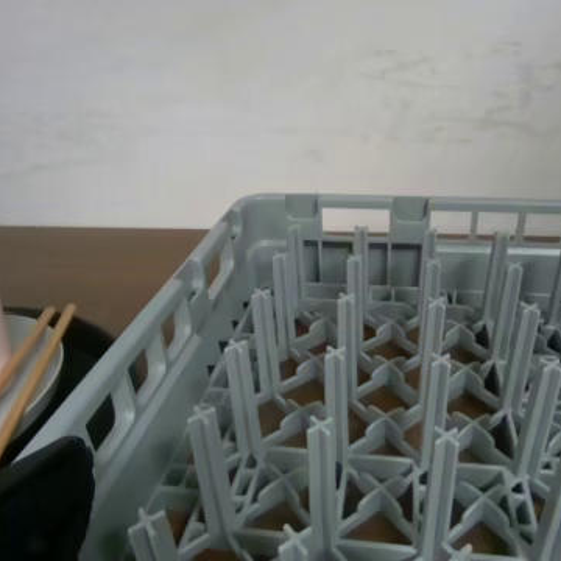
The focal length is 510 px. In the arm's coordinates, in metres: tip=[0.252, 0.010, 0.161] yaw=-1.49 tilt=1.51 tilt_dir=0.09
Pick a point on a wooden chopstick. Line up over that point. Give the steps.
Wooden chopstick: pixel (3, 376)
Going straight down, the gripper lands: below the picture
Offset right in the picture ≈ -0.228 m
Offset up in the picture ≈ 0.199 m
Picture right, in the arm's axes = (cos(yaw), sin(yaw)) = (cos(-1.49), sin(-1.49)) = (0.081, -0.997)
Picture up, in the arm's axes = (-sin(yaw), cos(yaw)) = (0.997, 0.081)
Move = offset right · picture right + offset up · picture up = -0.228 · (0.081, -0.997) + 0.199 · (0.997, 0.081) = (0.180, 0.243) m
Target = tip + move = (0.252, 0.010) + (0.180, 0.243) = (0.432, 0.253) m
Distance to move = √(0.180² + 0.243²) = 0.302 m
Lined up before the move (within 0.02 m)? 0.302 ≥ 0.02, so no
